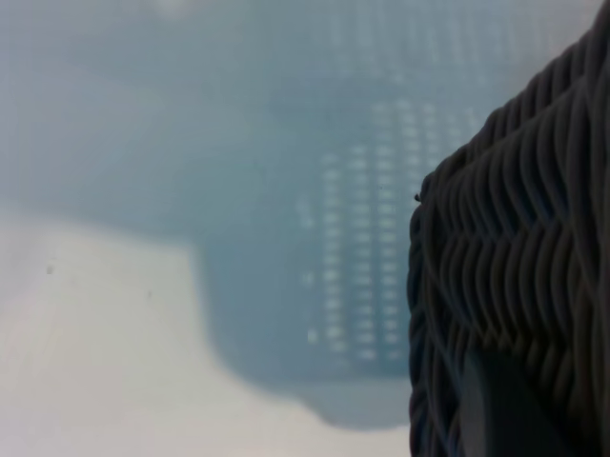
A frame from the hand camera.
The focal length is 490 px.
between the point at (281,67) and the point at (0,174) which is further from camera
point at (281,67)

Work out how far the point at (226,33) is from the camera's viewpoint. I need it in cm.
20.7

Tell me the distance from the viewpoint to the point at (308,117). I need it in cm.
21.5

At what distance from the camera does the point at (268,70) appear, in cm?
21.2

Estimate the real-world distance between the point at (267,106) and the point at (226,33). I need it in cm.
3.4

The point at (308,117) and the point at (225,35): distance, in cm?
4.8

